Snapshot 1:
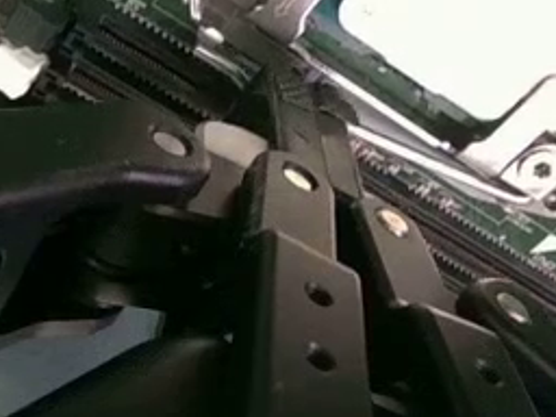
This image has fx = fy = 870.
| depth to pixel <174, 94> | 16 cm |
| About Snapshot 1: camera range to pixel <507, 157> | 17 cm |
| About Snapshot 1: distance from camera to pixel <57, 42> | 14 cm |
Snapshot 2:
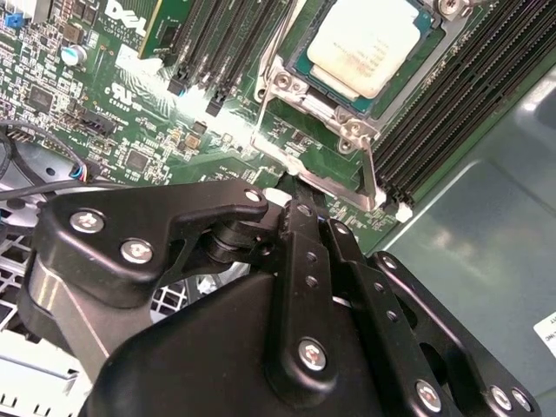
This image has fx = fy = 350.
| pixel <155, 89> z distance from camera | 18 cm |
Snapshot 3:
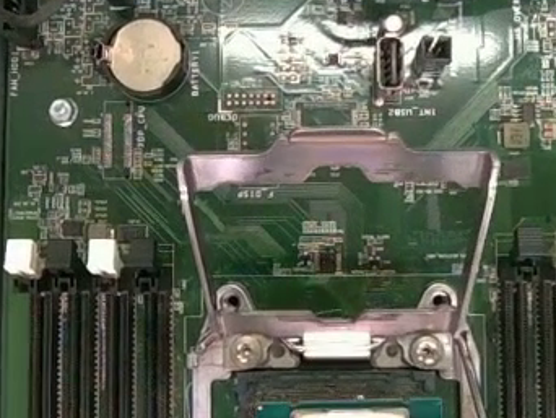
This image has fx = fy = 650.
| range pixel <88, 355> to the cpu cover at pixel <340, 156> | 9 cm |
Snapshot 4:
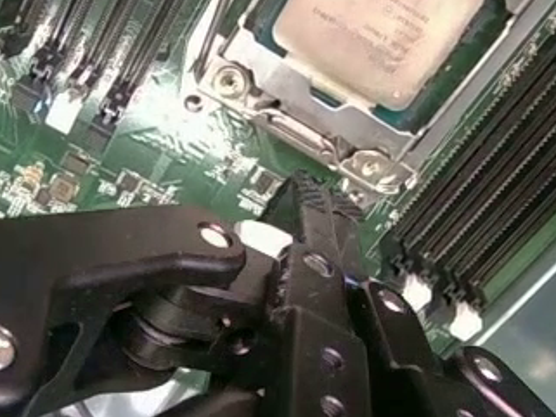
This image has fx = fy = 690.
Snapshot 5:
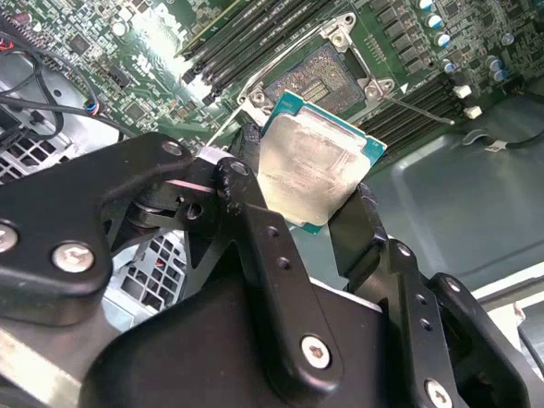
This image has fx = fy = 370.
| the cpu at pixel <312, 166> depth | 14 cm |
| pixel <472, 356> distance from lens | 10 cm |
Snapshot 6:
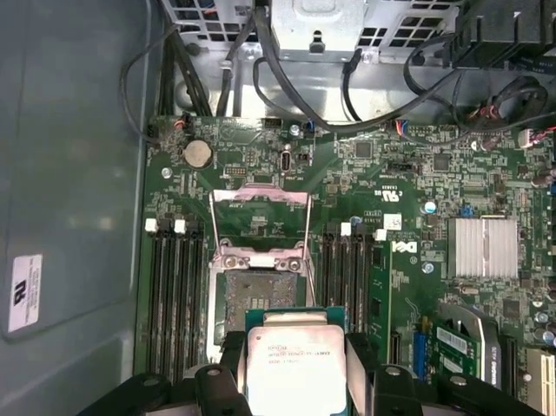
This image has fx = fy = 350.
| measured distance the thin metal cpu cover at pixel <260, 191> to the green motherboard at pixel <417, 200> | 12 cm |
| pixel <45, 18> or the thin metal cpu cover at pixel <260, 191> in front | Pixel <45, 18> |
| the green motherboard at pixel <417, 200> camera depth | 25 cm |
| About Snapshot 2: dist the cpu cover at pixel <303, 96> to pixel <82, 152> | 13 cm |
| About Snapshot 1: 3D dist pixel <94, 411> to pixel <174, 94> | 10 cm |
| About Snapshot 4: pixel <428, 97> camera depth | 19 cm |
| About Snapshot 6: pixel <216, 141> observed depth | 26 cm |
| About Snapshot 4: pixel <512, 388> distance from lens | 12 cm |
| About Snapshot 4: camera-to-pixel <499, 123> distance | 20 cm |
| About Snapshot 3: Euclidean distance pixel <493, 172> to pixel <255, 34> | 7 cm |
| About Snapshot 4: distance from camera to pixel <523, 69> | 19 cm |
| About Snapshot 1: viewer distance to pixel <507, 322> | 11 cm |
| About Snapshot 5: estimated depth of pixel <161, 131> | 30 cm |
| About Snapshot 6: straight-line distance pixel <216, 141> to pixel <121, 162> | 7 cm |
